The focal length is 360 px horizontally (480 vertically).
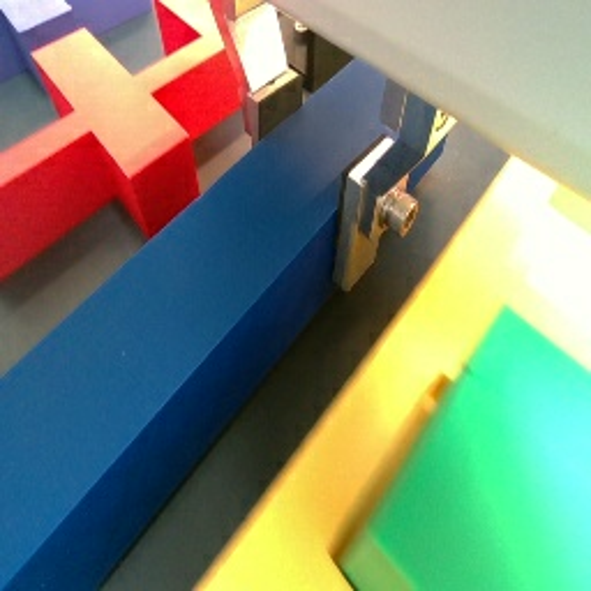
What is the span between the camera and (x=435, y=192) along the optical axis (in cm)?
18.3

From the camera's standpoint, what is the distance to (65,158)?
151 millimetres

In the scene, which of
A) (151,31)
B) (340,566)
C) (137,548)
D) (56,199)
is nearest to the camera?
(340,566)

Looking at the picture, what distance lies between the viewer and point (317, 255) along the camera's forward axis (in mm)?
137

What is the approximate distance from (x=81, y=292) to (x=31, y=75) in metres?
0.14

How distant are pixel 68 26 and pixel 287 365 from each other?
0.658 feet

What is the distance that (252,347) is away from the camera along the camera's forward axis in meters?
0.13

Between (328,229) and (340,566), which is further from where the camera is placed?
(328,229)

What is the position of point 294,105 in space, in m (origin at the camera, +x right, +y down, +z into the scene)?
(0.003, -0.064, 0.159)

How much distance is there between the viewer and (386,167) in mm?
125

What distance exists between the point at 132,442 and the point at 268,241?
64 mm

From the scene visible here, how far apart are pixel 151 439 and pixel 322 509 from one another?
58mm

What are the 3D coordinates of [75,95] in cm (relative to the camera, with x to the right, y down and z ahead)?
(-9.8, -7.0, 16.5)

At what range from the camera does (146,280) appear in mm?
119

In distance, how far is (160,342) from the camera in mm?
109

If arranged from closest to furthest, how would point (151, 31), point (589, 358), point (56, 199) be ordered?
point (589, 358), point (56, 199), point (151, 31)

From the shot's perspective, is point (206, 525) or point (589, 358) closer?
point (589, 358)

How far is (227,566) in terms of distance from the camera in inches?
2.50

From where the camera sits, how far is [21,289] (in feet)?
0.50

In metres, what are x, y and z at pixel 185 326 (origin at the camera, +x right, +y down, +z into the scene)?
(-0.032, 0.007, 0.112)

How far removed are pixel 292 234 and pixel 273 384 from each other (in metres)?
0.04

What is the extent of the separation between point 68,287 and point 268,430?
0.10 meters

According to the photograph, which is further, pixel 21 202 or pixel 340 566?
pixel 21 202
